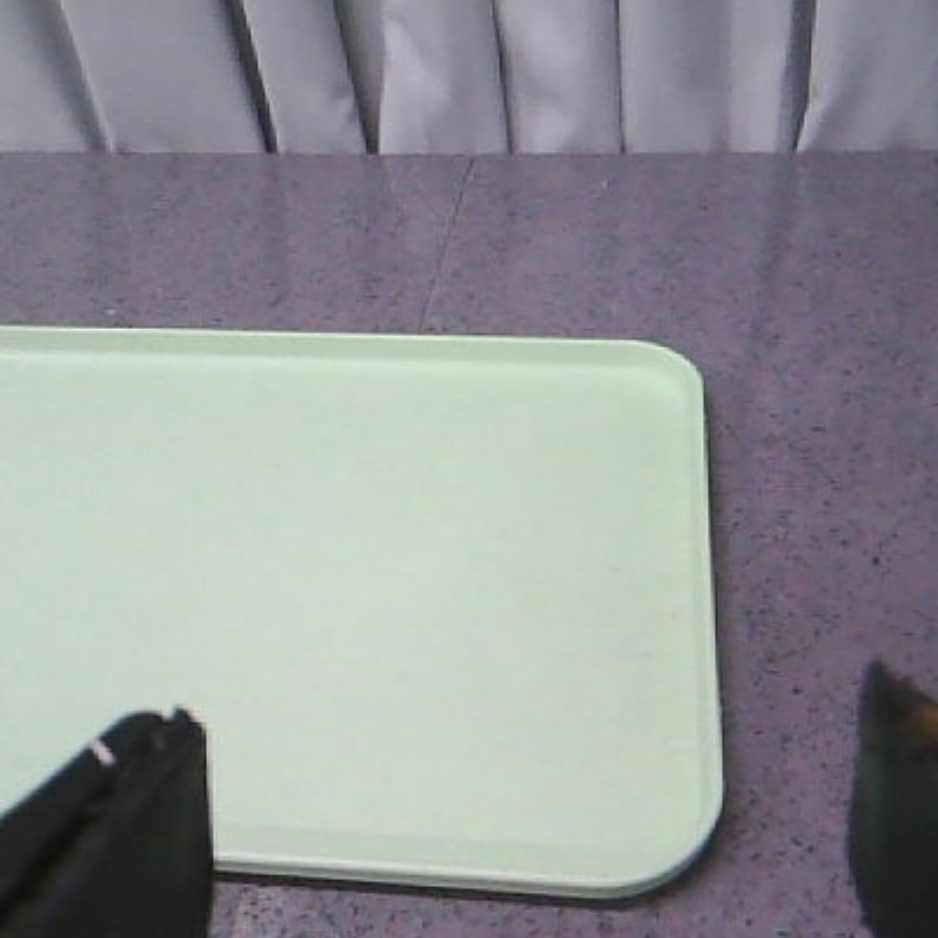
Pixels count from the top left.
Input: How far to the left or right of where the gripper is pointing is the tray near (x=409, y=561) (centimeters)? Roughly is fine.
Output: 4 to the left
Input: fingertips to the tray near (x=409, y=561), forward component along the approach axis only (centimeters)? Roughly is fine. Number only.
Output: 27
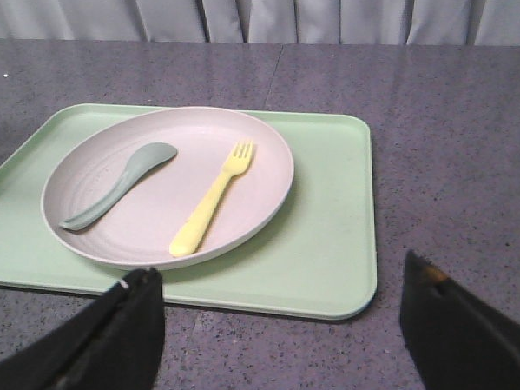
Input: How far to the left or right of where the gripper is pointing is the grey spoon near (x=150, y=155) (centimeters)? Roughly is fine.
Output: 13 to the left
Input: fingertips to the fork near (x=185, y=241), forward component along the approach axis only (centimeters)? Roughly is fine. Number only.
Output: 21
